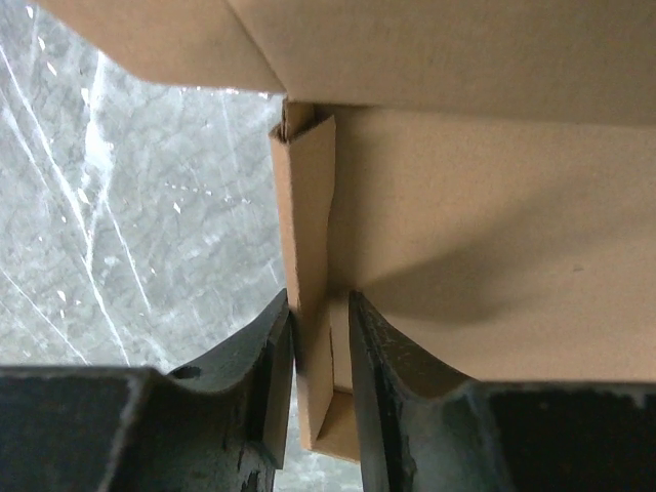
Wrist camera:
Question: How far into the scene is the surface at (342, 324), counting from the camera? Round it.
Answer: 16 cm

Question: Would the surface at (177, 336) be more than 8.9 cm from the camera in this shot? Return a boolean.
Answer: true

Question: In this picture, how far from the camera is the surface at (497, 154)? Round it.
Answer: 11 cm

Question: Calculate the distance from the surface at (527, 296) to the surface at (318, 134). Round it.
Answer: 9 cm

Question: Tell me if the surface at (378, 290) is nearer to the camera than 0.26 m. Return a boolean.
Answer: true

